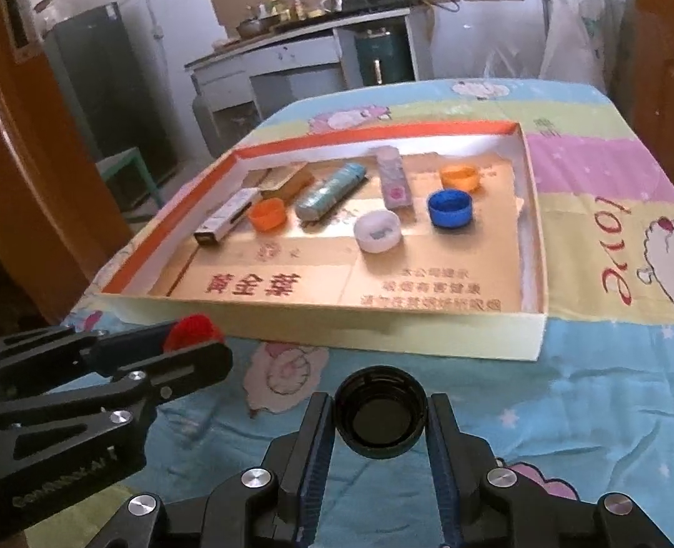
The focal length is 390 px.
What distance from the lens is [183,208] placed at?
0.347 meters

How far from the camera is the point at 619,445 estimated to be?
0.382ft

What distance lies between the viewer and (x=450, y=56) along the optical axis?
1724mm

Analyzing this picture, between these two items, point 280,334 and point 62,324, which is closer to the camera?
point 280,334

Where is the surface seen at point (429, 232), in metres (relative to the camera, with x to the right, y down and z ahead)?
(0.060, -0.028, 0.249)

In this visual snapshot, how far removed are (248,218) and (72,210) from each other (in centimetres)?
20.1

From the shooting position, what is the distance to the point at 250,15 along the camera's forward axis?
1.964 m

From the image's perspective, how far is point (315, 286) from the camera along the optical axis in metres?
0.242

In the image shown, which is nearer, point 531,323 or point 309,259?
point 531,323

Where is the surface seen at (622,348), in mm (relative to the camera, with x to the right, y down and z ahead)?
(139, 35, 149)

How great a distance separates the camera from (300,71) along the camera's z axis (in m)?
1.898

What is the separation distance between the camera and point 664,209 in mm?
214

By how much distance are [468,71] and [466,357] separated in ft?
6.631

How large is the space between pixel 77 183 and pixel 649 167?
56.4 centimetres

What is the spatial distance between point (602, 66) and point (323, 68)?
133.2 cm

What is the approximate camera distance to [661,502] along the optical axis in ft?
0.297
